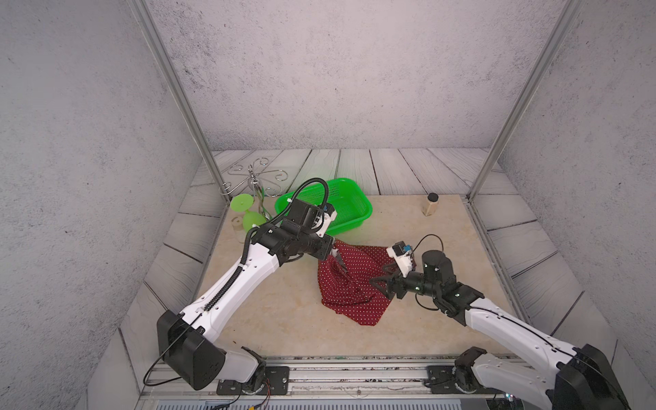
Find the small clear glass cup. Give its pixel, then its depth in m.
(237, 224), 0.999 m
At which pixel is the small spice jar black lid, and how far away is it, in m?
(428, 209), 1.124 m
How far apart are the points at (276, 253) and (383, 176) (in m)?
0.805
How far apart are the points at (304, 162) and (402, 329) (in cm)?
75.7
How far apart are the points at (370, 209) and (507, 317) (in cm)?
63.3
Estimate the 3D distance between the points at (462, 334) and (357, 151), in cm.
77.7
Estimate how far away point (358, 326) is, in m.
0.848
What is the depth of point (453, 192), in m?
1.267
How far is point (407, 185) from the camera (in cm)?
122.8
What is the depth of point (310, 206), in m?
0.590
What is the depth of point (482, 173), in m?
1.150
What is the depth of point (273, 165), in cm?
113.9
